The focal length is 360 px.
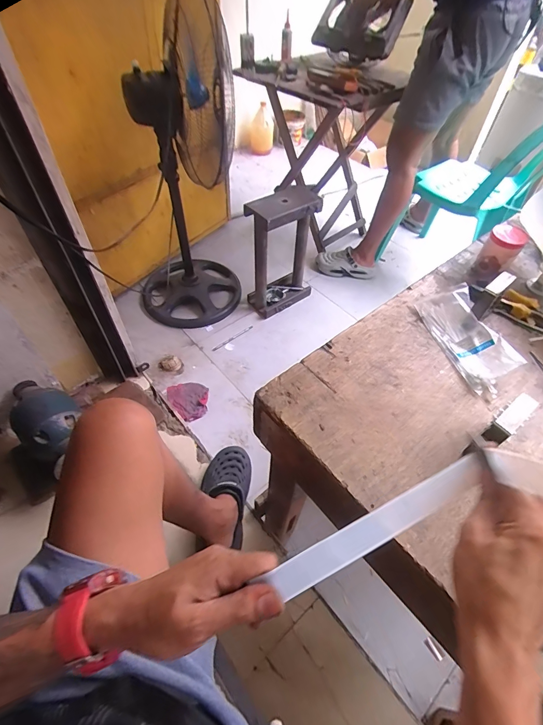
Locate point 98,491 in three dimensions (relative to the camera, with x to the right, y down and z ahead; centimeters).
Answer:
(-20.2, 15.0, 41.9)

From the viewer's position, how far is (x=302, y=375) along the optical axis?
52.3cm

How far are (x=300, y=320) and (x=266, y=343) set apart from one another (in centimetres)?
18.2

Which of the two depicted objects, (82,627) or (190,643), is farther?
(82,627)

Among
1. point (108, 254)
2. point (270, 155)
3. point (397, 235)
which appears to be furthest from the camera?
point (270, 155)

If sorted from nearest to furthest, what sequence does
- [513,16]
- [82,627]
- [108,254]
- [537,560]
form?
[537,560] < [82,627] < [513,16] < [108,254]

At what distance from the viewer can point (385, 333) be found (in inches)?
22.81

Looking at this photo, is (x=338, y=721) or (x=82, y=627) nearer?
(x=82, y=627)

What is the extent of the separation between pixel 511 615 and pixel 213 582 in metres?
0.21

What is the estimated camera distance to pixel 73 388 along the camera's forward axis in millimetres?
1068

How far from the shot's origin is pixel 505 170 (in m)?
1.16

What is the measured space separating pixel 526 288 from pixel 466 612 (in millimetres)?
629

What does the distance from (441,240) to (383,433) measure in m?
1.79

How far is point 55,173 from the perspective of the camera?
79.8cm

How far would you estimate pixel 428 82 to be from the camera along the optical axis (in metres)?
1.16

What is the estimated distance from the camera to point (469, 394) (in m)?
0.51

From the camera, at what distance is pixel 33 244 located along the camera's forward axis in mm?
762

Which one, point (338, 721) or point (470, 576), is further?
point (338, 721)

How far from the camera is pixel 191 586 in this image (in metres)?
0.27

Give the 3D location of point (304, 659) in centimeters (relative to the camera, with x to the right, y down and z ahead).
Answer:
(6.5, 58.3, 70.4)

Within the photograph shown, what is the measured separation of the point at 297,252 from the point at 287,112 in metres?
1.48

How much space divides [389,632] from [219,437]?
687 mm

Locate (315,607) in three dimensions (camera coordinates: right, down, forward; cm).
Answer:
(9.5, 52.3, 76.6)
